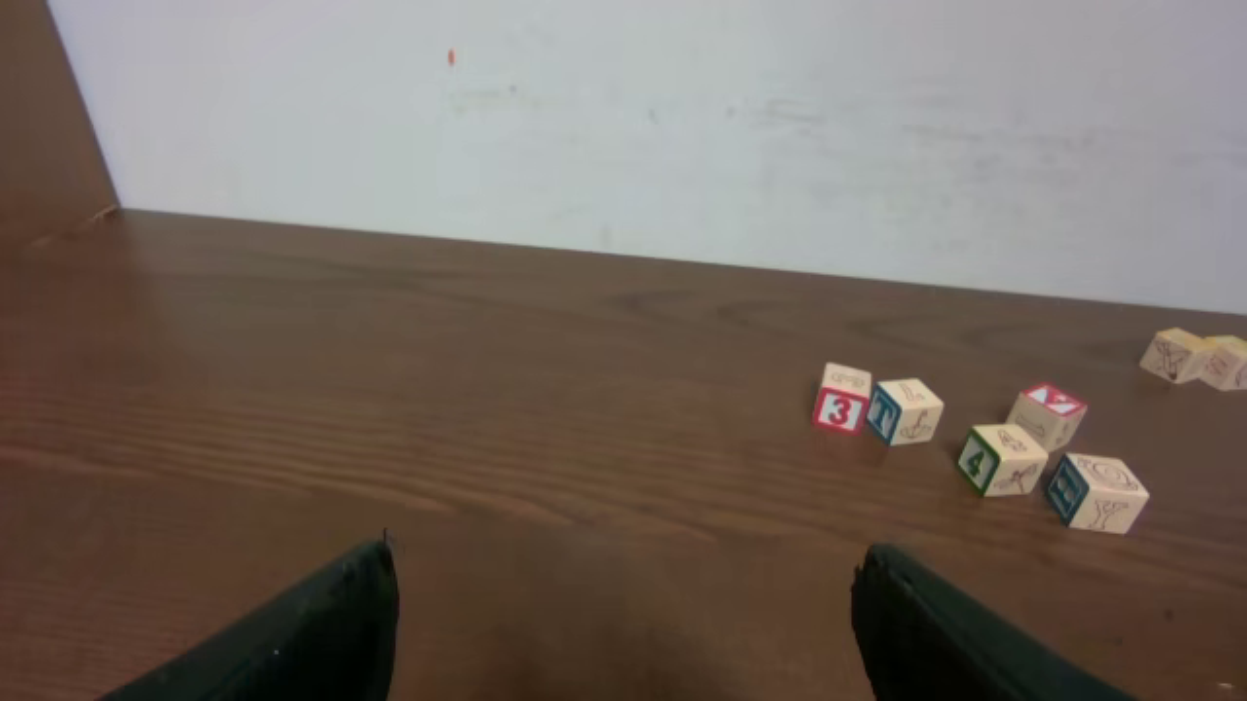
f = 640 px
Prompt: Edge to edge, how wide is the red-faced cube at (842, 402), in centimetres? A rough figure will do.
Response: 3cm.

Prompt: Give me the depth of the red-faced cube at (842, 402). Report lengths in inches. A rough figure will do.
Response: 15in.

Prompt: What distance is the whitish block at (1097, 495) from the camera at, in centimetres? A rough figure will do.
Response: 33cm.

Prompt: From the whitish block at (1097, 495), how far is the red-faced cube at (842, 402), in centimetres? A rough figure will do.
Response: 14cm.

